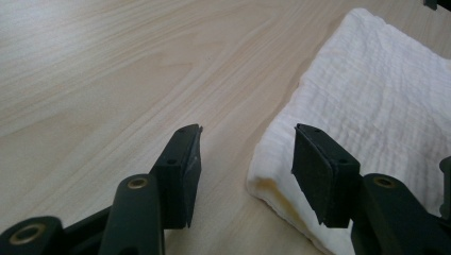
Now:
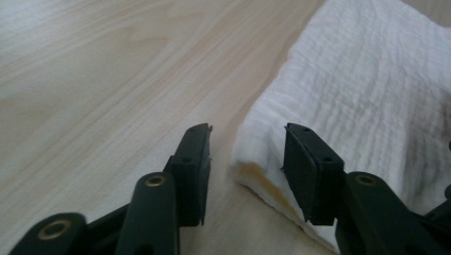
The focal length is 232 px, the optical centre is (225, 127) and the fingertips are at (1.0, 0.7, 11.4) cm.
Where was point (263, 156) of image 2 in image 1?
[278, 172]
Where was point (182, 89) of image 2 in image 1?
[205, 110]
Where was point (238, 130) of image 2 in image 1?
[255, 148]
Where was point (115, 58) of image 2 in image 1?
[148, 80]
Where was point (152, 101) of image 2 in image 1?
[179, 119]
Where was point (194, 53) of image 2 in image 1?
[215, 77]
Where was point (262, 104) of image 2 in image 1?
[276, 126]
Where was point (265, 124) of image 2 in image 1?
[279, 144]
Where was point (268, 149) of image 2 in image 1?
[282, 165]
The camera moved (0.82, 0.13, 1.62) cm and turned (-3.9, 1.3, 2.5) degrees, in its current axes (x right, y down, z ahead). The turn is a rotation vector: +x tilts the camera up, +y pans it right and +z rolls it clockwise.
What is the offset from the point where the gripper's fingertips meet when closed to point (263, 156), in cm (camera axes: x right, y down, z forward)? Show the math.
Same point in image 1: (278, 172)
Lens distortion: small
Without the rotation = (278, 172) rotated by (3.9, -1.3, -2.5) degrees = (274, 153)
Disparity in x = 274 - 263 = 11 px
Pixels from centre = 274 - 225 = 49 px
Depth = (focal length * move right - pixels from centre * move ahead) / disparity = (232 * 0.82 - 49 * 1.62) / 11 = (190.24 - 79.38) / 11 = 110.86 / 11 = 10.1 cm
Right of the camera = (x - centre x) * depth / focal length = (263 - 225) * 10.1 / 232 = 1.7 cm
Down from the camera = (y - centre y) * depth / focal length = (156 - 127) * 10.1 / 232 = 1.3 cm
From the fingertips = (right, down, depth) - fingertips = (1.7, 1.3, 10.1) - (1.0, 0.7, 11.4) = (0.7, 0.6, -1.3) cm
If I closed now, would that point be between the fingertips? yes
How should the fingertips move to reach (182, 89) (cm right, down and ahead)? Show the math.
Same point in image 1: (205, 110)
Lens distortion: small
Without the rotation = (205, 110) rotated by (3.9, -1.3, -2.5) degrees = (198, 95)
Disparity in x = 198 - 182 = 16 px
Pixels from centre = 198 - 225 = -27 px
Depth = (focal length * move right - pixels from centre * move ahead) / disparity = (232 * 0.82 - (-27) * 1.62) / 16 = (190.24 - (-43.74)) / 16 = 233.98 / 16 = 14.6 cm
Right of the camera = (x - centre x) * depth / focal length = (182 - 225) * 14.6 / 232 = -2.7 cm
Down from the camera = (y - centre y) * depth / focal length = (89 - 127) * 14.6 / 232 = -2.4 cm
From the fingertips = (right, down, depth) - fingertips = (-2.7, -2.4, 14.6) - (1.0, 0.7, 11.4) = (-3.7, -3.1, 3.2) cm
If I closed now, would that point be between the fingertips? no
